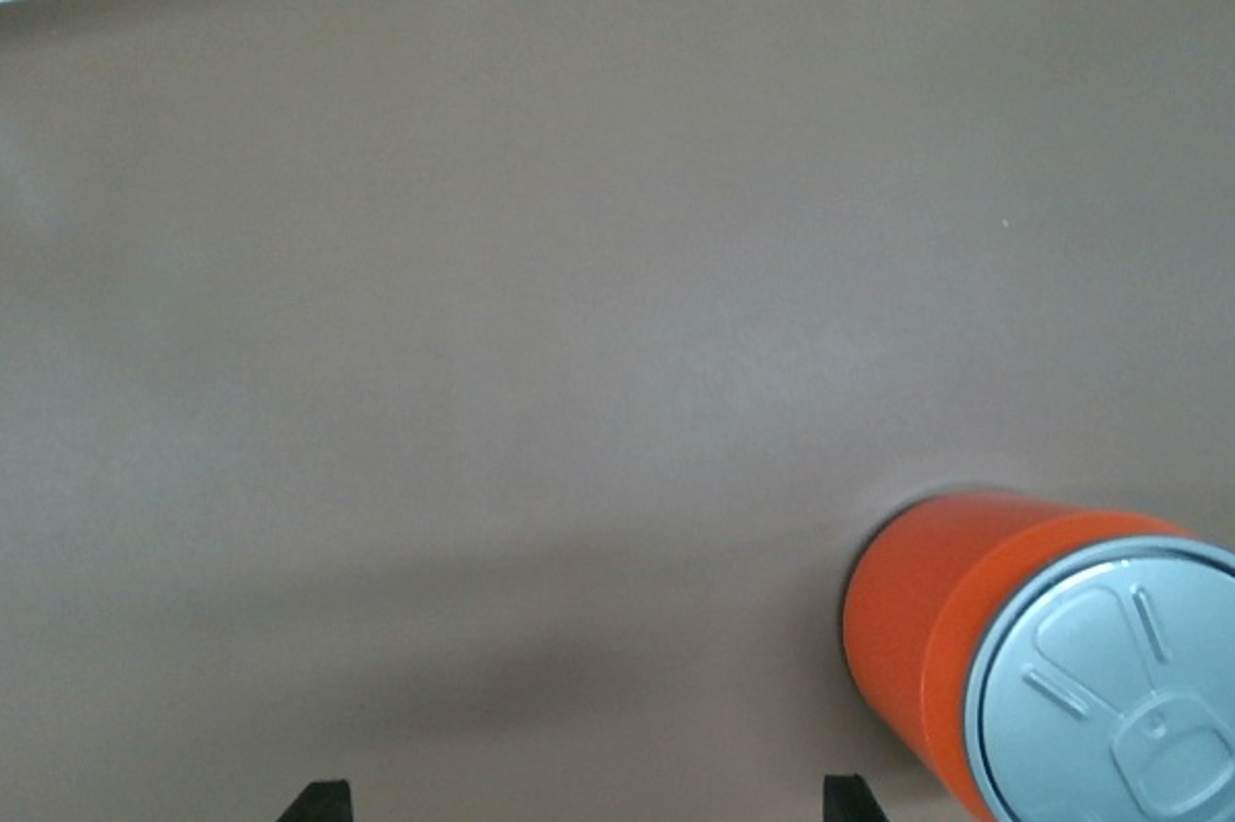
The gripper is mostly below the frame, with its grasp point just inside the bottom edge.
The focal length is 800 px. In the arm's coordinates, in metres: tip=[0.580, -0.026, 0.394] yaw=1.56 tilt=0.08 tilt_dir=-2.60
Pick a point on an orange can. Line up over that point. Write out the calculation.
Orange can: at (988, 639)
Going straight down, the gripper lands at: (644, 552)
Gap right in the picture: about 0.160 m
Gap up in the picture: about -0.017 m
Picture right, in the arm's axes = (cos(yaw), sin(yaw)) = (cos(1.56), sin(1.56)) = (0.011, 1.000)
Picture up, in the arm's axes = (-sin(yaw), cos(yaw)) = (-1.000, 0.011)
Move = gap right * picture right + gap up * picture up = 0.160 * (0.011, 1.000) + (-0.017) * (-1.000, 0.011) = (0.019, 0.160) m
Target = tip + move = (0.580, -0.026) + (0.019, 0.160) = (0.599, 0.134) m
Length of the move = sqrt(0.019^2 + 0.160^2) = 0.161 m
Lined up before moving (within 0.02 m)? 0.161 >= 0.02, so no
